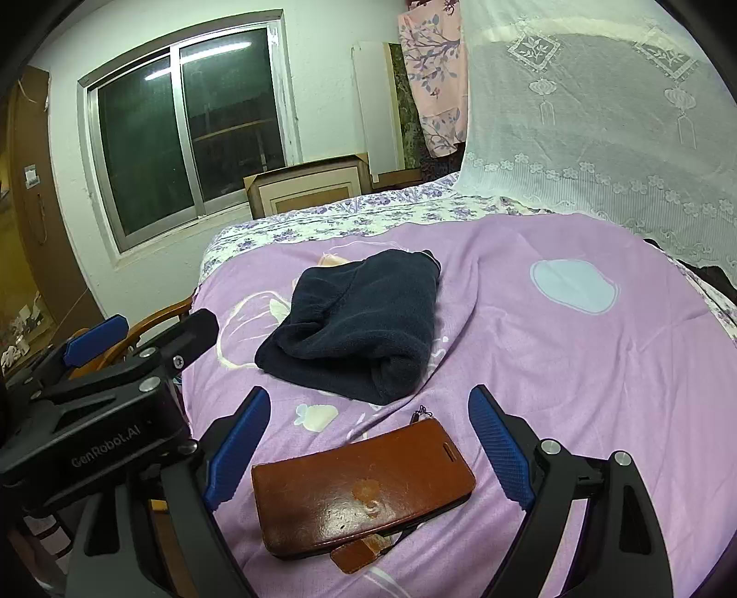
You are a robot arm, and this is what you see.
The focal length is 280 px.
Operator: If you measured straight from the surface at (450, 516) to the surface at (369, 204) with a ruler, what would you get? Give it in mm. Leave out the unit.
Robot: 782
Operator: What distance is the surface at (196, 100) from the camera at? Give it in mm. Leave out the unit.
Robot: 940
Operator: Is the surface at (377, 159) nearer to the camera than the surface at (450, 516), or the other way round?
Robot: surface at (450, 516)
